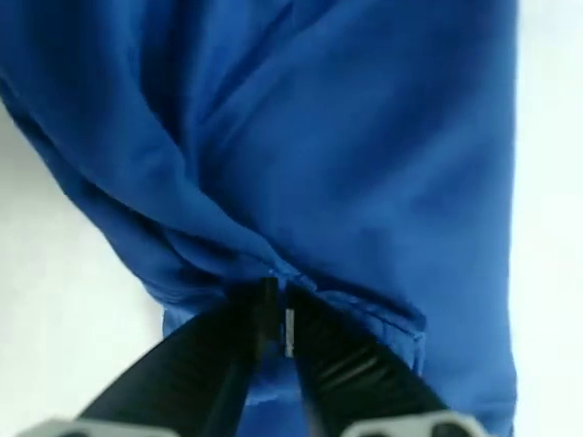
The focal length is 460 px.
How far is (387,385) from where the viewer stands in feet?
0.29

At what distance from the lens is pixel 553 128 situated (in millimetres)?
131

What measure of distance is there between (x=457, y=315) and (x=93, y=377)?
124 mm

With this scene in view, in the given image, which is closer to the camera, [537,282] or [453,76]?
[453,76]

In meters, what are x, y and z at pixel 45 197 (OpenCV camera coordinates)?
(-0.072, -0.006, 0.139)

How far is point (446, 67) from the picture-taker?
4.66 inches

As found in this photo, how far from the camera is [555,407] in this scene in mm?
170

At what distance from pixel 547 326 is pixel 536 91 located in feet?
0.26

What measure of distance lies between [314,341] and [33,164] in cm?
9.4

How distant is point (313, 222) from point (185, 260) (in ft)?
0.12

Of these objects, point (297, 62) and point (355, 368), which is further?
point (297, 62)

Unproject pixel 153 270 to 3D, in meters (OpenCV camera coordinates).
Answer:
(-0.038, 0.015, 0.131)

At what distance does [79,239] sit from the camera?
0.14 m

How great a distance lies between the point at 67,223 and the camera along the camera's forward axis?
5.59 inches

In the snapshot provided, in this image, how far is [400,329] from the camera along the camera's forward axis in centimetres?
13.6

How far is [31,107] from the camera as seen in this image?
0.12 metres

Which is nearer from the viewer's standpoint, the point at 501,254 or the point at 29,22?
the point at 29,22

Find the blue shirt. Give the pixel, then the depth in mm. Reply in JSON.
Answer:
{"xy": [356, 134], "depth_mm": 124}
